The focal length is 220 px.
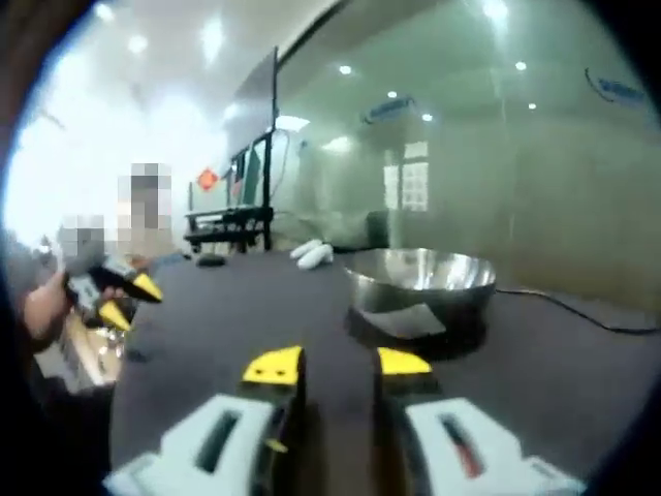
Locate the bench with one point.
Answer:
(578, 363)

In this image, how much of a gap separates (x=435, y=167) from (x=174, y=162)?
10.469ft

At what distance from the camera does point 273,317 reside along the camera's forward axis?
0.296 meters

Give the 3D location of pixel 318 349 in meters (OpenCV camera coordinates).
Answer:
(-0.024, 0.112, 0.226)

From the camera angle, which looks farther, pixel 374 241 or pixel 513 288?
pixel 374 241

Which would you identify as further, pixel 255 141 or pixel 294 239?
pixel 294 239

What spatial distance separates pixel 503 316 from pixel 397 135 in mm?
611

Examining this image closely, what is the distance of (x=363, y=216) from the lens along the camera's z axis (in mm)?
828

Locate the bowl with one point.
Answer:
(420, 286)

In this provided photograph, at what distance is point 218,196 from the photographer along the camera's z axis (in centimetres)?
319.9

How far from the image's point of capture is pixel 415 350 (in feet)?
0.711

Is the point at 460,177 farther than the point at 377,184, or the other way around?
the point at 377,184

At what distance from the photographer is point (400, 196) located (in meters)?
0.674

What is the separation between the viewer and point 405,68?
0.517 meters

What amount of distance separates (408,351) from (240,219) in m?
0.816

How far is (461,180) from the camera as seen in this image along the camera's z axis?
489mm

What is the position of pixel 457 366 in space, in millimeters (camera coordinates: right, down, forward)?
(122, 121, 179)

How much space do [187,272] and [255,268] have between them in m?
0.203

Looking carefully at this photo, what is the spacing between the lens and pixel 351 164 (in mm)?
826
